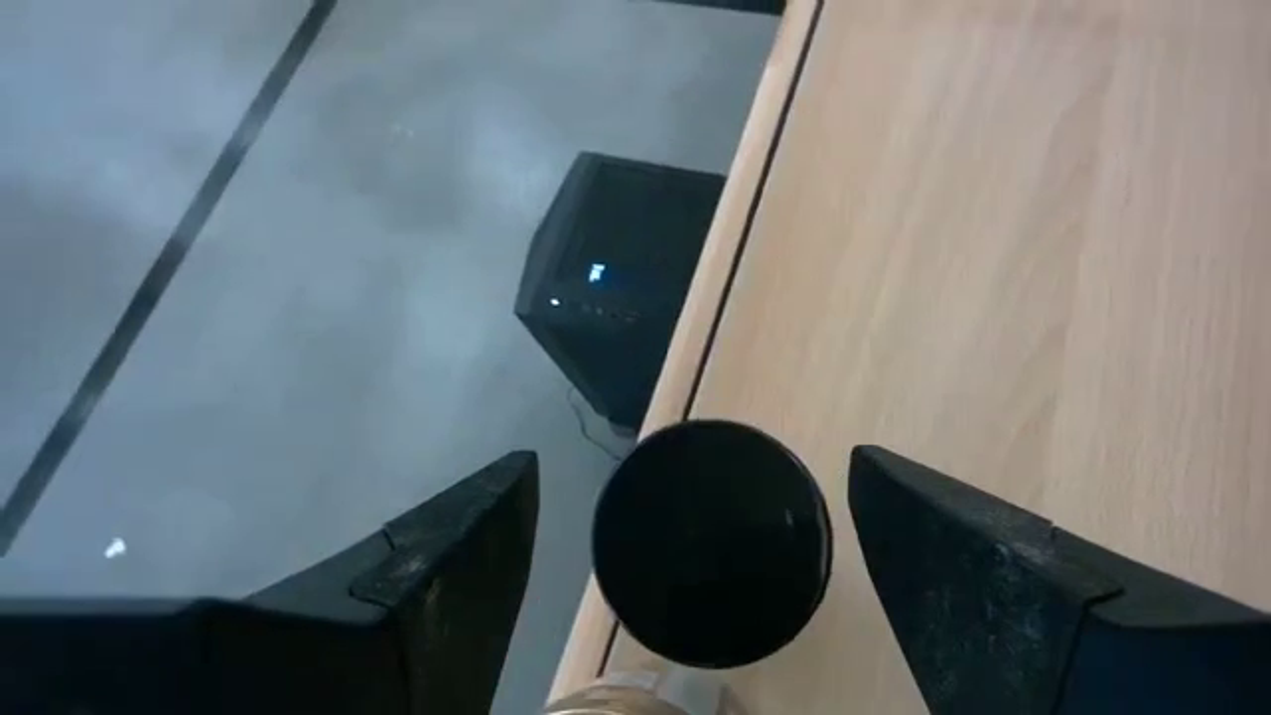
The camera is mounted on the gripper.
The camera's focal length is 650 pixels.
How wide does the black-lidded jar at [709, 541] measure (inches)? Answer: Somewhere near 1.7in.
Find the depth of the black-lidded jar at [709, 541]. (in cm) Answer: About 11.5cm.
